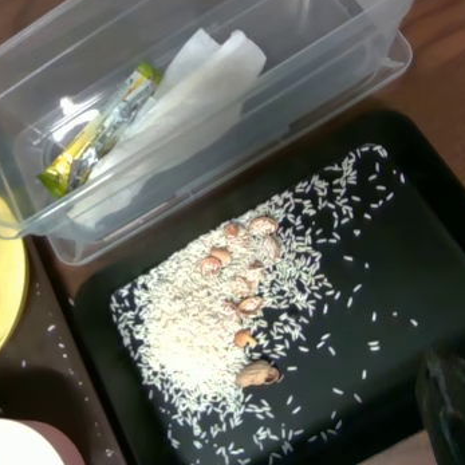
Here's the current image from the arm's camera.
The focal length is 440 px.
1. Relative to the gripper, how far over to the left or right is the dark serving tray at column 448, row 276, in cm?
Right: 17.1 cm.
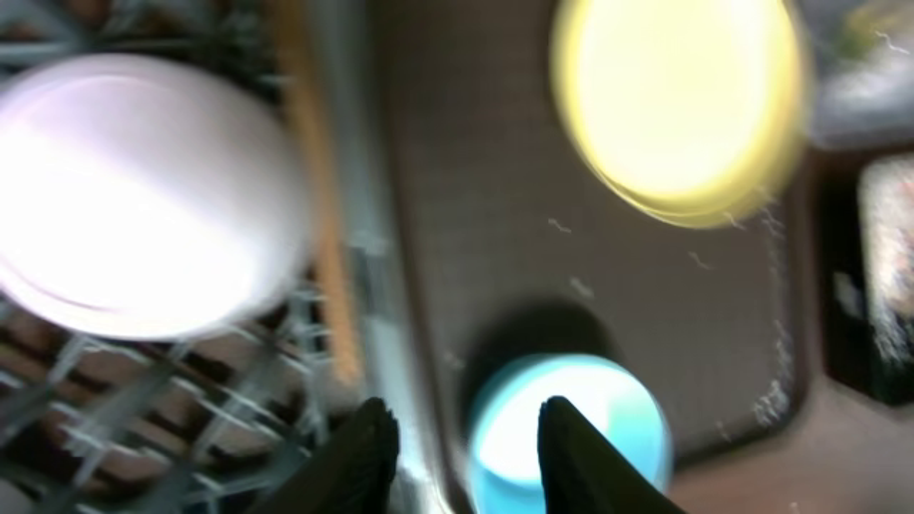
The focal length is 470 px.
2. Relative to the gripper, how far over to the left or right is the yellow plate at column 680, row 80, in cm?
Right: 14.8 cm.
